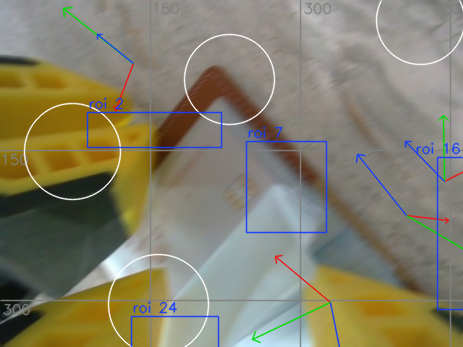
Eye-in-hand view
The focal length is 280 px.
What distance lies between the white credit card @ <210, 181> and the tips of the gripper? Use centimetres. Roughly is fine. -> 4 cm
